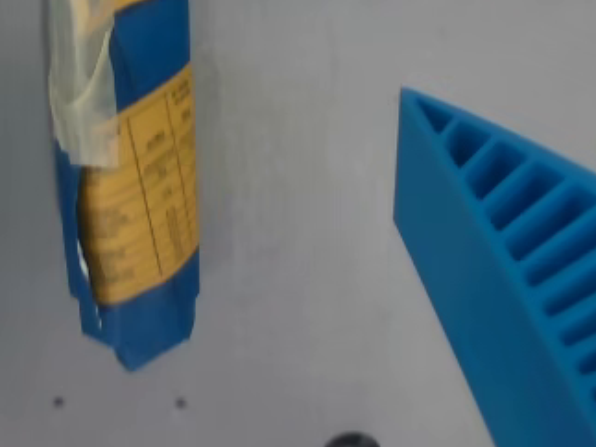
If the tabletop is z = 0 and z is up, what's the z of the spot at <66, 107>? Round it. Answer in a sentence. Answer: The spot at <66, 107> is 3 centimeters above the tabletop.
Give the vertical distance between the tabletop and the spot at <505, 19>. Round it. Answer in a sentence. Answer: Relative to the tabletop, the height of the spot at <505, 19> is 0 centimeters.
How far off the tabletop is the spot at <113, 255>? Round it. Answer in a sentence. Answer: The spot at <113, 255> is 3 centimeters above the tabletop.
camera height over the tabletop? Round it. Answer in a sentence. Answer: The camera is 27 centimeters above the tabletop.
